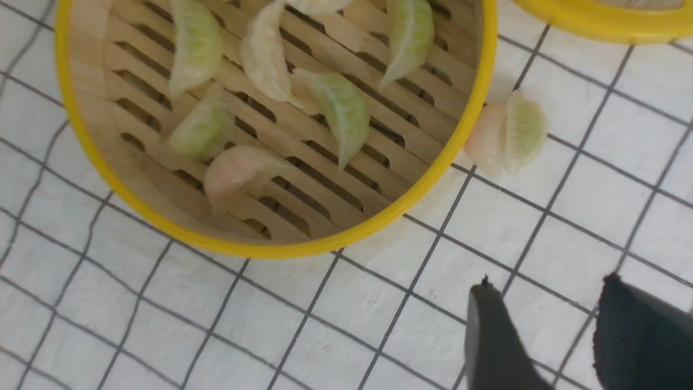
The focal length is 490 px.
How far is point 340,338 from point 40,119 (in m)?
0.24

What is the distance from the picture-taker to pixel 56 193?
0.32 meters

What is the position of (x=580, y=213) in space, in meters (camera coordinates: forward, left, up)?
(0.281, -0.127, -0.006)

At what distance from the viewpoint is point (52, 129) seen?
0.32 metres

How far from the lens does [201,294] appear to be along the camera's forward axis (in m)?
0.30

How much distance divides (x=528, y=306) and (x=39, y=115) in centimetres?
32.6

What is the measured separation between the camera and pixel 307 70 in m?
0.28

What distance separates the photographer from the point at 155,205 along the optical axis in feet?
0.85

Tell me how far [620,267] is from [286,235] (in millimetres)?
189

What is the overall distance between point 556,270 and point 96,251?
28.0 centimetres

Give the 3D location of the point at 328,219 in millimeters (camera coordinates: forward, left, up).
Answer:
(276, 16, -9)

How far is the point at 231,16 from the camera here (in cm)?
28.1

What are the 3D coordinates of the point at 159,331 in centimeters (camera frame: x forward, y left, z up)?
(30.6, 12.2, -7.9)

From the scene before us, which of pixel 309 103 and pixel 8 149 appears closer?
pixel 309 103

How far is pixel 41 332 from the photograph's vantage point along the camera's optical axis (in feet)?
1.03

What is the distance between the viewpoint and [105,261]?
31.1cm

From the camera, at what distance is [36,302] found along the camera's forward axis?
0.32 metres

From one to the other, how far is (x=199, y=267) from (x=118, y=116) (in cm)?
10.0

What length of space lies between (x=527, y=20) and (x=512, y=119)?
6.5 cm
